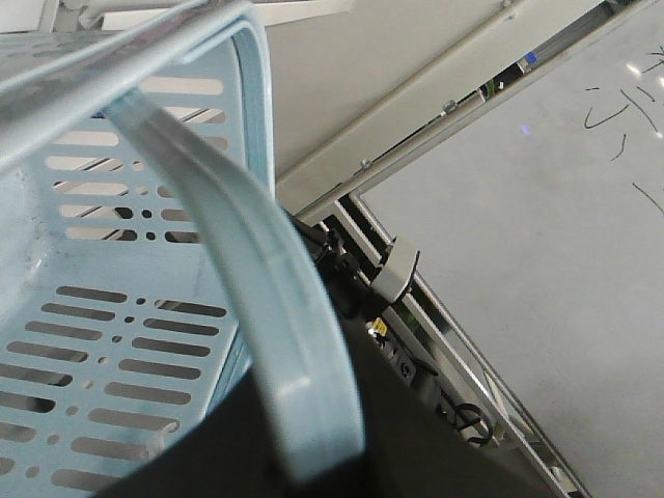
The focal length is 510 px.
Input: Could you estimate how far the basket at (281, 310) is from the camera? [centimeters]
Output: 7.2 centimetres
Input: Point (360, 423) nearer to the lens than point (112, 49)? Yes or no?
Output: Yes
Input: How far back from the lens is point (364, 182)? [centimeters]
Output: 102.6 centimetres
Input: Estimate the real-world distance between the basket at (281, 310) and point (360, 423). [centimeters]
Output: 1.9 centimetres
Input: Less than 2.9 centimetres from the camera: is that where point (306, 328) is? Yes or no?
Output: No
Input: Please report the distance between the lens and point (636, 355). [centimeters]
Output: 98.5 centimetres
Input: Q: distance between point (636, 355) and point (112, 49)? [centimeters]
Output: 111.9 centimetres
Input: Compare the depth of point (361, 475) and point (558, 402). Which is farther?
Output: Point (558, 402)
